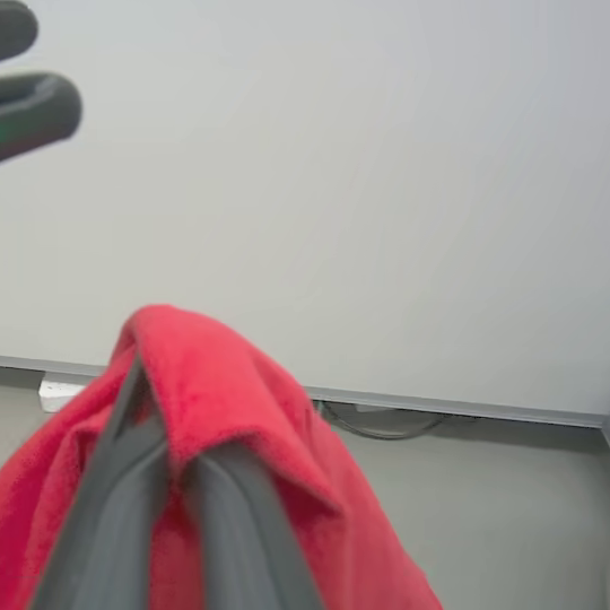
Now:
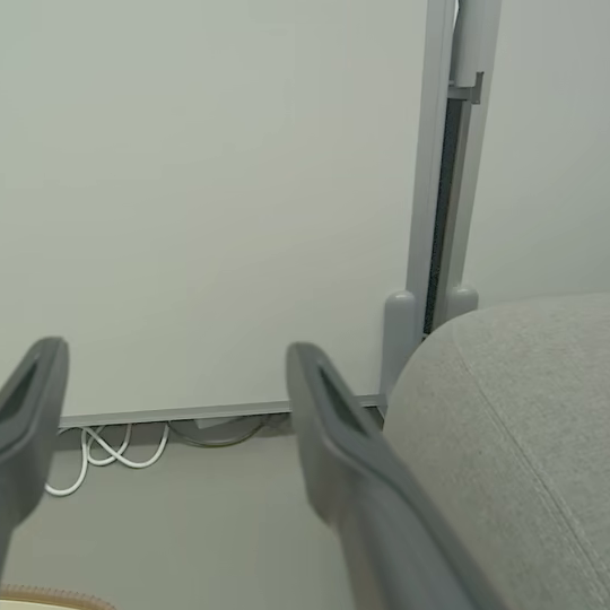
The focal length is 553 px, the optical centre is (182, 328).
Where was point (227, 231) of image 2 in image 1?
[451, 186]
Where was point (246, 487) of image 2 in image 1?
[411, 497]
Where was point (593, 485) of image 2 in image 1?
out of view
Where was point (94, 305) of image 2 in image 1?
[262, 260]
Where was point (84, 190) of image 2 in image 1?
[272, 119]
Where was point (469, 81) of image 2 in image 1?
out of view
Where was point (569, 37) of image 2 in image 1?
out of view
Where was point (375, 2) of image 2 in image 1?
out of view
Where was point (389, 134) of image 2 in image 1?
out of view
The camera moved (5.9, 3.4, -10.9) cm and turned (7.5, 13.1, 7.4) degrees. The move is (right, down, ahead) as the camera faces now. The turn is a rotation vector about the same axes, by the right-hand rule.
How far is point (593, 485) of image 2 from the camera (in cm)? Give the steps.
Match in image 1: out of view, so can't triangulate
Estimated depth: about 27.3 cm
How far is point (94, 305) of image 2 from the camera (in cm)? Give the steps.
Match in image 1: (262, 260)
Lens distortion: small
Corrected for the turn = (262, 260) rotated by (-7.5, -13.1, -7.4) degrees = (130, 332)
Parallax in x = 130 - 94 = 36 px
Pixels from centre = 130 - 182 = -52 px
Depth = (focal length * move right - pixels from centre * move ahead) / parallax = (553 * 5.9 - (-52) * (-10.9)) / 36 = (3262.7 - 566.8) / 36 = 2695.9 / 36 = 74.9 cm
